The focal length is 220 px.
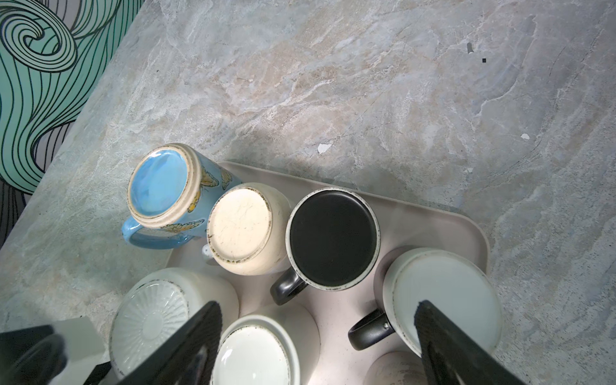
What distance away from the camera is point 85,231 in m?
0.37

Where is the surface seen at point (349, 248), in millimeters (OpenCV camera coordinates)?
(26, 44, 174)

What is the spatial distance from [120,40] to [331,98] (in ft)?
1.97

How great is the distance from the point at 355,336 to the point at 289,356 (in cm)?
5.7

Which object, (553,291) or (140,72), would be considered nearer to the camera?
(553,291)

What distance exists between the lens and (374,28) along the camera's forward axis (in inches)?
14.04

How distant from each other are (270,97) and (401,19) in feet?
0.79

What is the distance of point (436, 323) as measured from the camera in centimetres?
7.8

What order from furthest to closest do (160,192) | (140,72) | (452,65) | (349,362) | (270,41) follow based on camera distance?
(140,72) → (270,41) → (452,65) → (349,362) → (160,192)

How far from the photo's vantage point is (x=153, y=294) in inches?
8.16

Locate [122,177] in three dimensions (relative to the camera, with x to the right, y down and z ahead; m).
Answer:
(-0.348, -0.020, 0.388)

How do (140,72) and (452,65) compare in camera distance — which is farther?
(140,72)

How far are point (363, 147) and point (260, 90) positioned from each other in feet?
0.67

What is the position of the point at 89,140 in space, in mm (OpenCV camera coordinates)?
(-456, -92, 434)

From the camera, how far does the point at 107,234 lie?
0.36 meters

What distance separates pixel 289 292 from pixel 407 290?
0.10 m

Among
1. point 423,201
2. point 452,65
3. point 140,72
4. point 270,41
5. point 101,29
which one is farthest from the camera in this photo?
point 101,29

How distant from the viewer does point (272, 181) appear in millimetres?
314

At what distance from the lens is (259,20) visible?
42.4 cm

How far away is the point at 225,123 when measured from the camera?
1.213 ft

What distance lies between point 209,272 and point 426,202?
0.30 meters

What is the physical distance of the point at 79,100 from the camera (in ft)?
1.63

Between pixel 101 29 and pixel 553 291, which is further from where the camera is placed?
pixel 101 29
